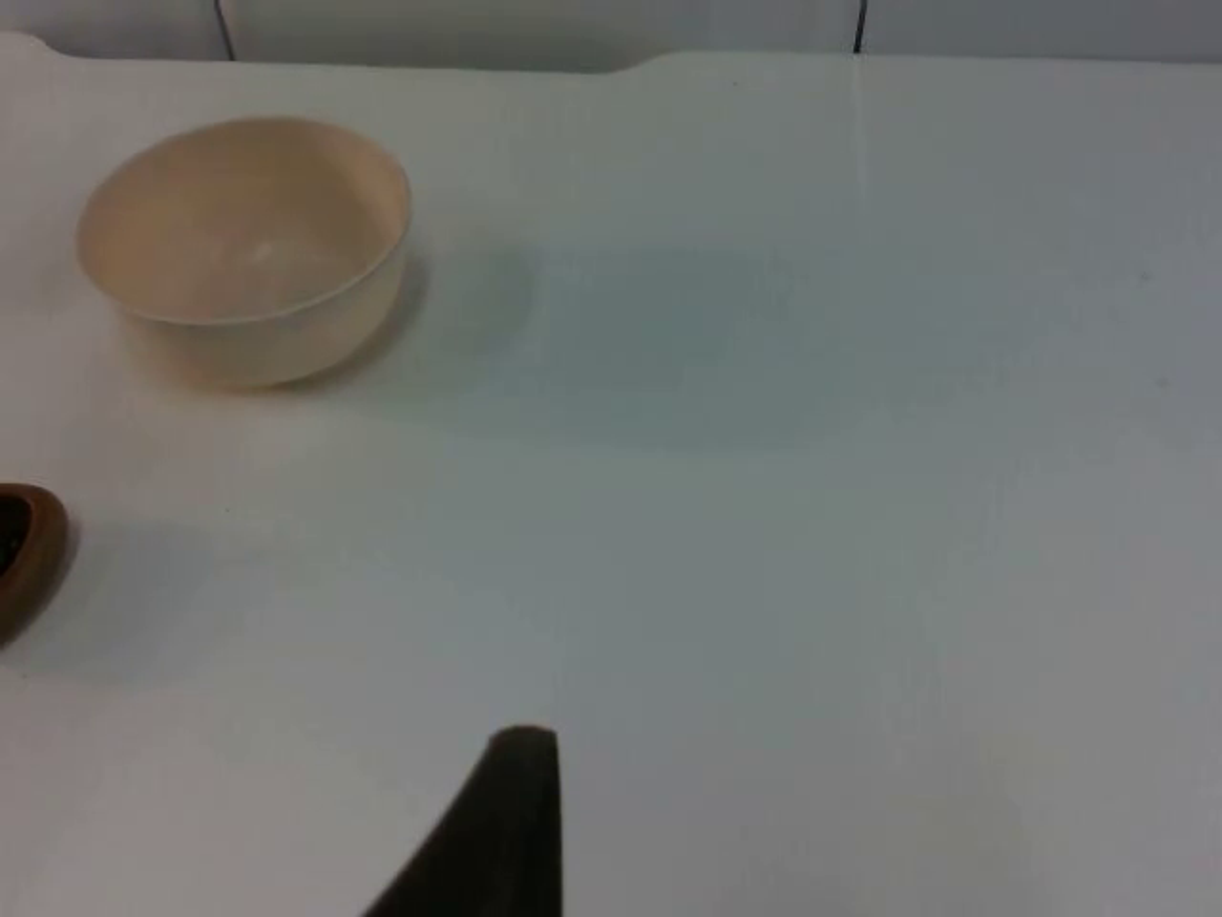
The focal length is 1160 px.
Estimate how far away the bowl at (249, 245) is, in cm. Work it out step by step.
Real size ≈ 14.2 cm
Edges: (143, 151), (380, 323)
Size in the image = √((380 - 143)² + (323 - 151)²) = 293 px
Depth = focal length × real size / size in the image = 1160 × 14.2 / 293 = 56.2 cm
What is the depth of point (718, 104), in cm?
69.0
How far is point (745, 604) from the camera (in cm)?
45.9
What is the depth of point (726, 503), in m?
0.49
